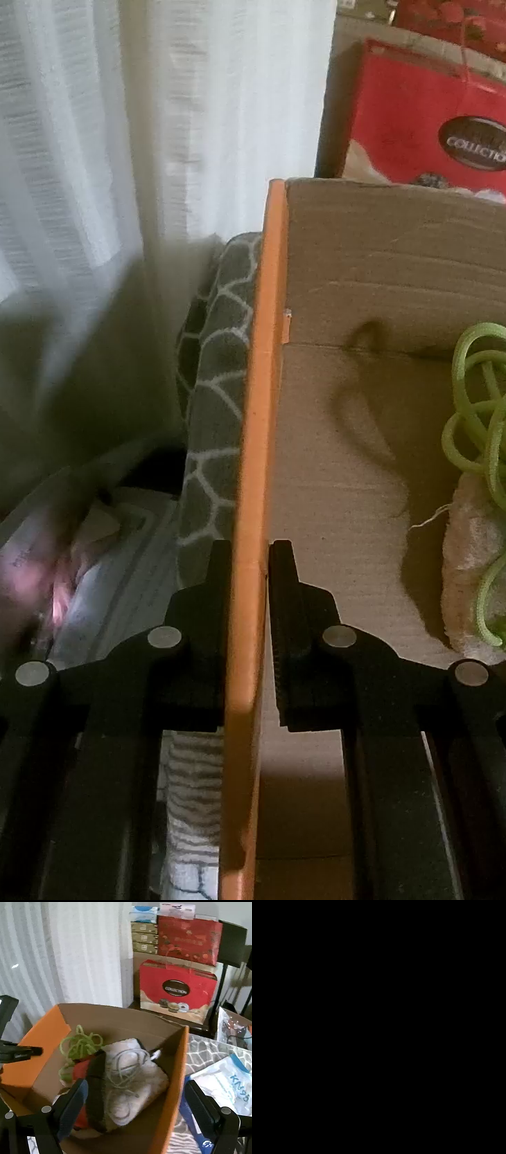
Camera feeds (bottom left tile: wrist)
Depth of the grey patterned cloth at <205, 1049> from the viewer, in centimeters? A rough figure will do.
Depth: 31 cm.
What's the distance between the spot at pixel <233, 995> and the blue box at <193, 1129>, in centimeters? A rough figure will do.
Roughly 106 cm in a straight line.
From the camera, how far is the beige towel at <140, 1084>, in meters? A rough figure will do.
It's about 0.22 m away.
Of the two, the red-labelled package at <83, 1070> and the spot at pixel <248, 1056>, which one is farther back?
The spot at pixel <248, 1056> is further away.
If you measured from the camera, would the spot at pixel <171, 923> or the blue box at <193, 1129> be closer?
I'd say the blue box at <193, 1129>.
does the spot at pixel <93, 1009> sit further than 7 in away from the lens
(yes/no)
Yes.
